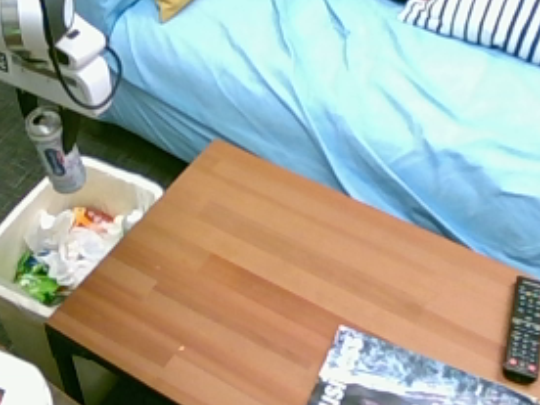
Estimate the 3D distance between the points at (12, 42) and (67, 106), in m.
0.192
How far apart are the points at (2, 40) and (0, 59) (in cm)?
19.7
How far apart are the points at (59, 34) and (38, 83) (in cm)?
17.3
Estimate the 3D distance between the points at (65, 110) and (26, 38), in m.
0.203
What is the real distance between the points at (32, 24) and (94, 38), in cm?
14.1
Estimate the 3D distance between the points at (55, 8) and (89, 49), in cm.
12.2
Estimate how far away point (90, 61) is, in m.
0.978
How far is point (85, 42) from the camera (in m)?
0.962
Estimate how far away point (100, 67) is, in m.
0.989
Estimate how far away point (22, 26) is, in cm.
84.2
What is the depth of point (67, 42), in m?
0.954
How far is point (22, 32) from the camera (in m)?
0.848
